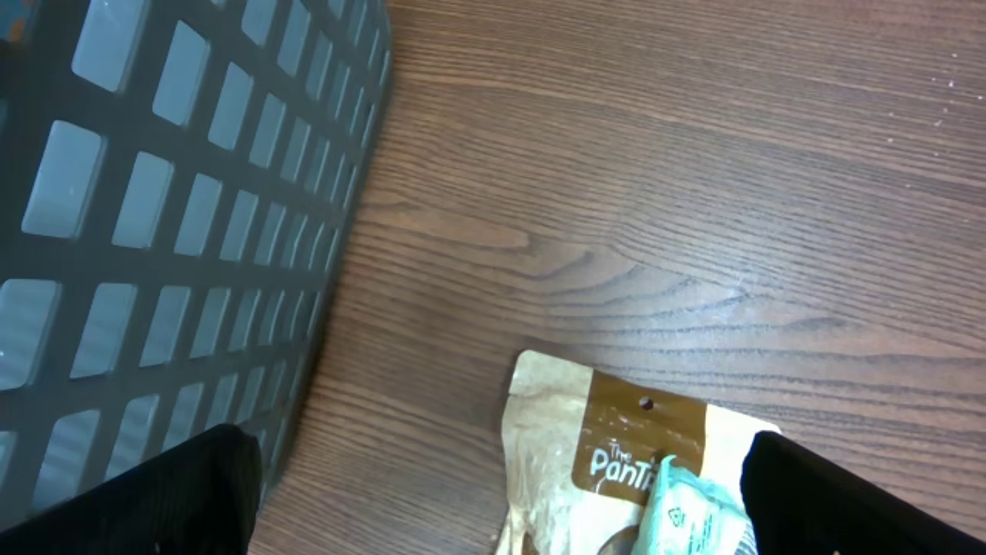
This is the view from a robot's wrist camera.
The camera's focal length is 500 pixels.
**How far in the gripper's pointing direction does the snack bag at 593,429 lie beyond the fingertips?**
about 5.5 inches

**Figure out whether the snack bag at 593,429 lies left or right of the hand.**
right

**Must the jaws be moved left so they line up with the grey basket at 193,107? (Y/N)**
Y

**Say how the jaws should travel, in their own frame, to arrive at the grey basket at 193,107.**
3.4 inches to the left / 2.1 inches up / 3.1 inches forward

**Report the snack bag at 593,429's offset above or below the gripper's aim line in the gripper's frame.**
4.8 inches down

